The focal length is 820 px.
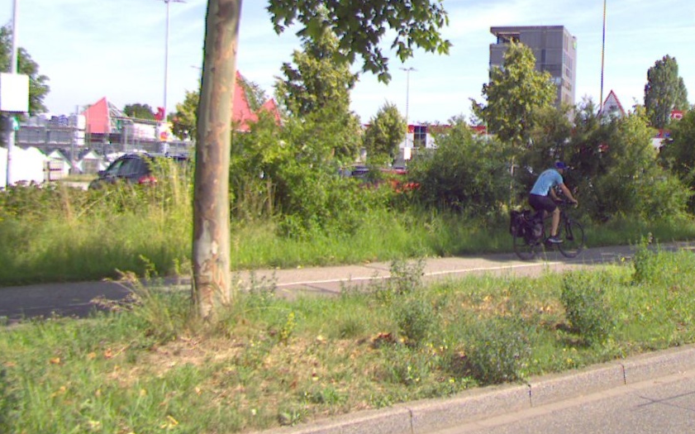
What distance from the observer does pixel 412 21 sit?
339 inches

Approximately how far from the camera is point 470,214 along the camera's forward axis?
17.3 meters

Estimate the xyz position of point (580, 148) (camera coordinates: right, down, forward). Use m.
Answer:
(5.67, -1.59, 19.29)

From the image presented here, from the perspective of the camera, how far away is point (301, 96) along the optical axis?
77.8 ft

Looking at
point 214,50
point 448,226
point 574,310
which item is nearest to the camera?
point 214,50

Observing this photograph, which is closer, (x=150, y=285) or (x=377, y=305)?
(x=150, y=285)

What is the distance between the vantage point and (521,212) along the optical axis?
14587 mm

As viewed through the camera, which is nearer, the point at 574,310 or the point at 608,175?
the point at 574,310

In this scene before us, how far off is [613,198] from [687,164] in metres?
3.87

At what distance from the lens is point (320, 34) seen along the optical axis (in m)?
9.61

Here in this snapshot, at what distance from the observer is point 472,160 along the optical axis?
1697 cm

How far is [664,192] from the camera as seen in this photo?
2038 cm

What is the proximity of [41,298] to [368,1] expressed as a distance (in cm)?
512

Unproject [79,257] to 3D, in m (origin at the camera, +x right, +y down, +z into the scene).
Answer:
(-3.70, 0.54, 12.35)

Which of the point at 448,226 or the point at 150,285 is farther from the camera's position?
the point at 448,226

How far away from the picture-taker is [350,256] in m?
14.2

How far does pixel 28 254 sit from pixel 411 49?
21.7ft

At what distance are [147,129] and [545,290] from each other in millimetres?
62363

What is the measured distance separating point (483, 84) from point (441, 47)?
67.0 feet

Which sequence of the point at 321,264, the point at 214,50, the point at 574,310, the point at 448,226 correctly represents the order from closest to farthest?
the point at 214,50
the point at 574,310
the point at 321,264
the point at 448,226

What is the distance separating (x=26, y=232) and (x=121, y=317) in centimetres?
610

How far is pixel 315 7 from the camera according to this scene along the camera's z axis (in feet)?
31.2

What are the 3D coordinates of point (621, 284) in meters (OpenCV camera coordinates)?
(3.21, 0.78, 9.31)
